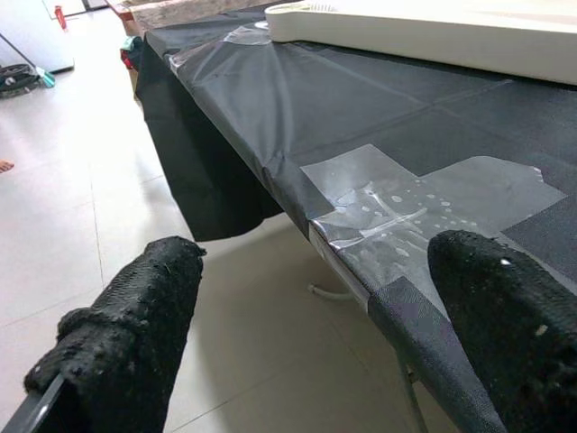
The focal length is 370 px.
distance camera the point at <246, 44>
=> 47.5 centimeters
i need the depth for the point at <509, 255>
=> 7.7 centimeters
What's the camera depth reading for the point at <364, 93>?
=> 31.4 centimeters
For the point at <416, 33> and the point at <238, 380>, whose distance to the camera is larger?
=> The point at <238, 380>
I need to know if the point at <328, 226> is closer than 32 centimeters to the camera.
=> Yes
what depth is the point at <370, 210> at
=> 19.6 centimeters
